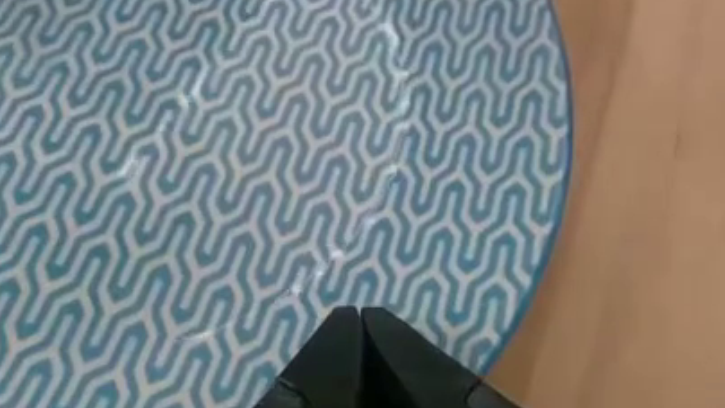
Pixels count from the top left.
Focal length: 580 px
Give the 3D distance separating the point at [304, 221] and the point at [60, 241].
(A) 73 mm (B) 52 mm
B

Give the 3D distance separating the point at [121, 265] and the point at [704, 268].
(A) 122 mm (B) 268 mm
A

Give the 3D distance separating the point at [51, 236] and the point at [117, 229].
(A) 28 mm (B) 14 mm
B

